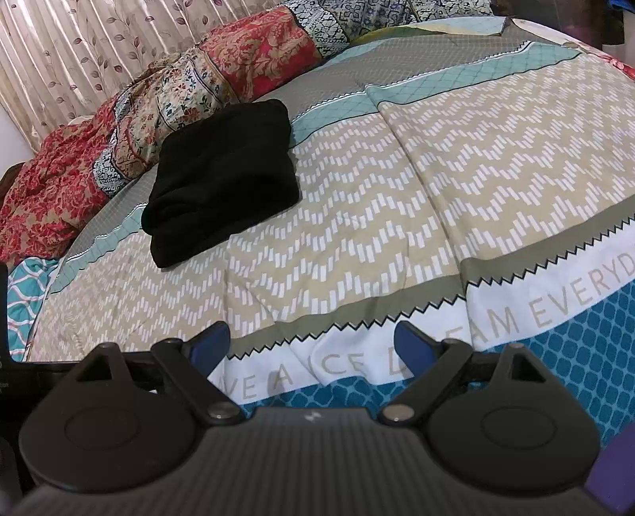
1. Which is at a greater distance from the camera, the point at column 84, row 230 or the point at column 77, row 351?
point at column 84, row 230
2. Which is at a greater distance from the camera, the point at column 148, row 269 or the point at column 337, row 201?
point at column 148, row 269
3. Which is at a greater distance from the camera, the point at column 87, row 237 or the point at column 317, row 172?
point at column 87, row 237
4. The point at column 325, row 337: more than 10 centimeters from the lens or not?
Yes.
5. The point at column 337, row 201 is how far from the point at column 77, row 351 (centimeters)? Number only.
41.3
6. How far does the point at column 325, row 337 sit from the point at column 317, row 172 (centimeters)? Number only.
19.4
